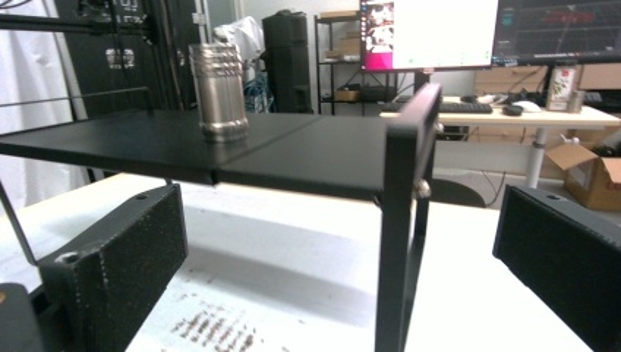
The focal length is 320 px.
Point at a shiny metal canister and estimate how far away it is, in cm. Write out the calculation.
Position in the image: (214, 57)
Edges: (197, 94), (242, 88)
Size in pixels = sqrt((242 - 197)^2 + (94 - 88)^2) = 45 px
Actual size ≈ 3.7 cm
Depth = focal length * actual size / size in pixels = 320 * 3.7 / 45 = 26.3 cm
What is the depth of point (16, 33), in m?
1.39
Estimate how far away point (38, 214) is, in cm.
49.7
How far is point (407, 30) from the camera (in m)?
1.49
